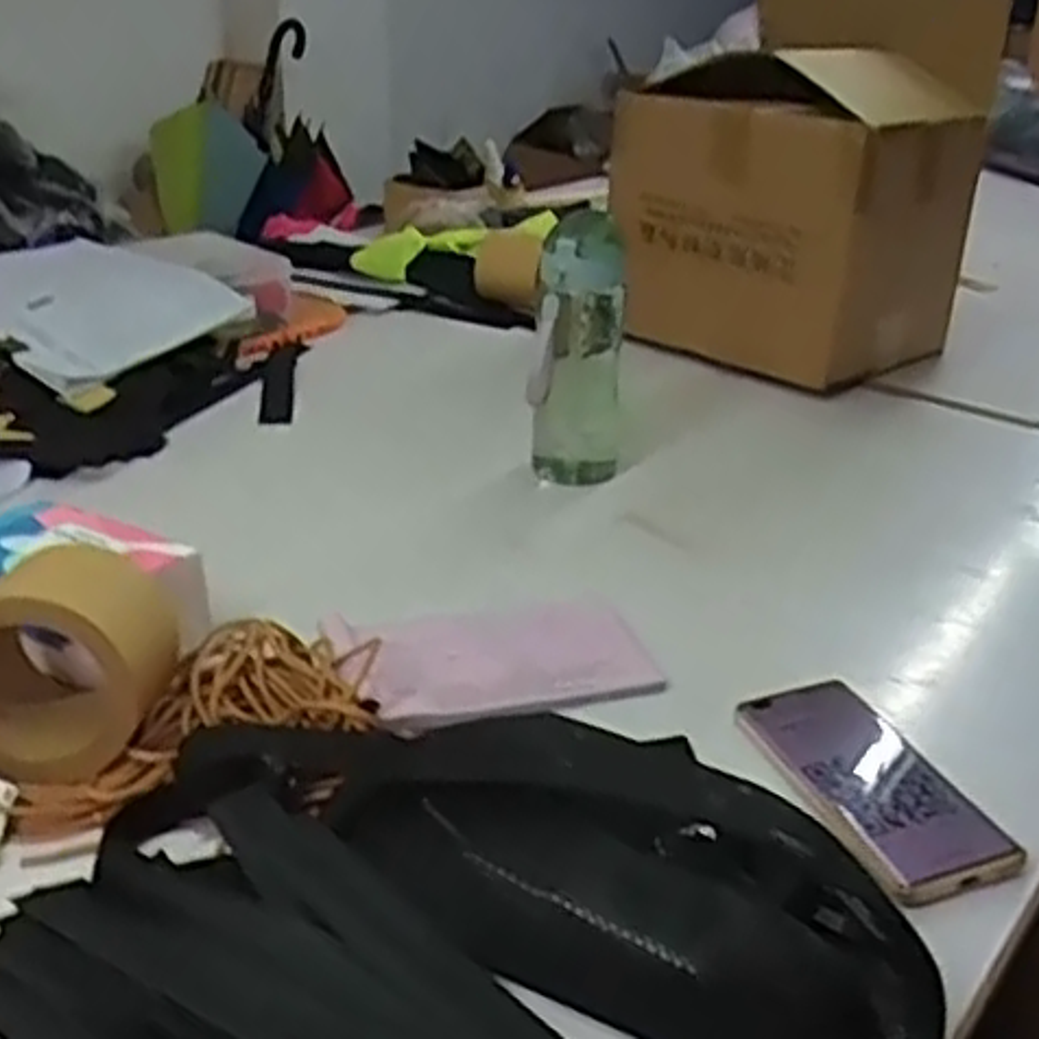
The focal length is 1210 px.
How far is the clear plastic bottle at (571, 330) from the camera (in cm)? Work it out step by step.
Edges: (582, 208), (570, 486)
True size ≈ 22.5 cm
Size in pixels = √((582 − 570)² + (486 − 208)²) = 278 px
Distance from the camera = focal length × true size ÷ size in pixels = 1210 × 22.5 ÷ 278 = 97.9 cm
